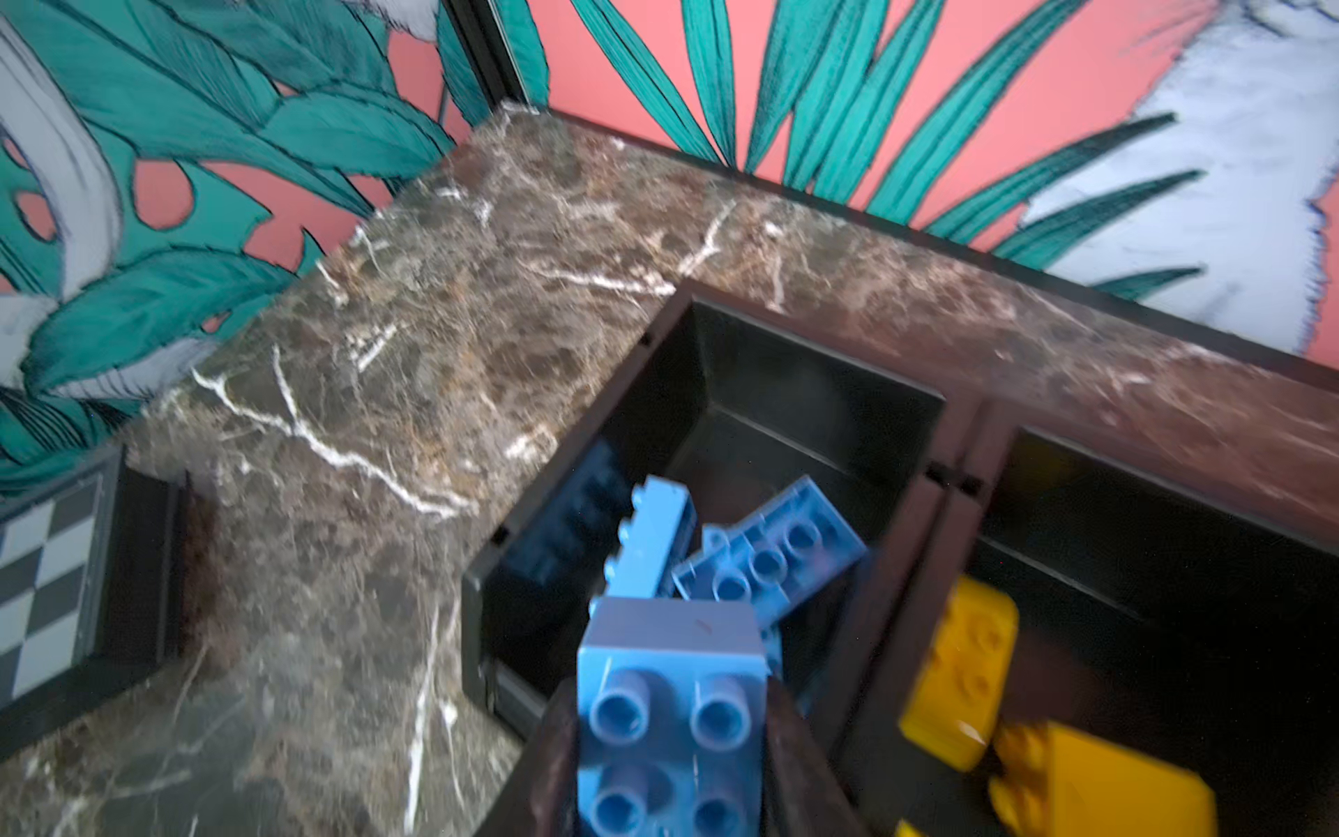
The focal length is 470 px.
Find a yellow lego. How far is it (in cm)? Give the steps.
Pixel: (946, 725)
Edges: (935, 755), (999, 591)
Apparent span = sqrt((999 - 935)^2 + (755 - 591)^2) = 176 px
True span: about 6.1 cm
Depth = focal length * true span / apparent span = 470 * 6.1 / 176 = 16.3 cm
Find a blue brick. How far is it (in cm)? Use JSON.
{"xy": [764, 562], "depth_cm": 17.2}
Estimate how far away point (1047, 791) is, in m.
0.14
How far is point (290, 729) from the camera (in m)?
0.23
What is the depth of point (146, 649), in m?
0.25
